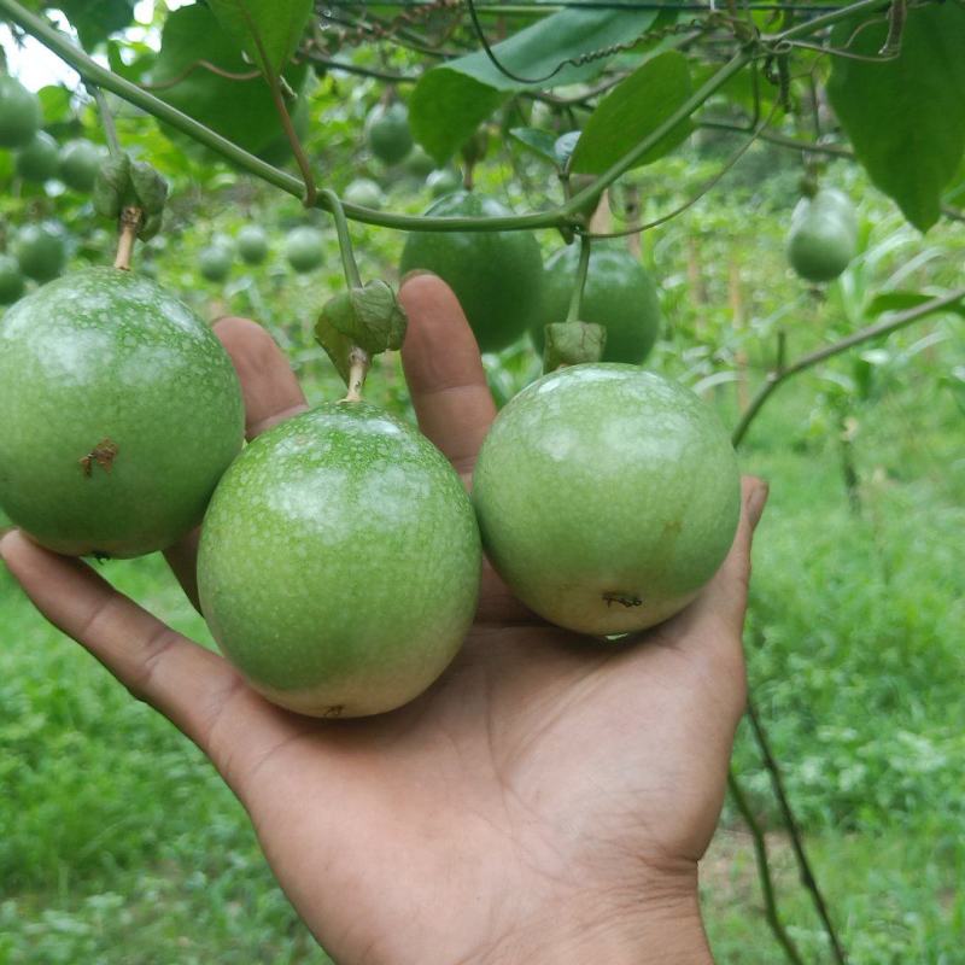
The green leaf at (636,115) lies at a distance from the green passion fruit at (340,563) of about 6 inches.
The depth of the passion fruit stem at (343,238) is 16 inches.
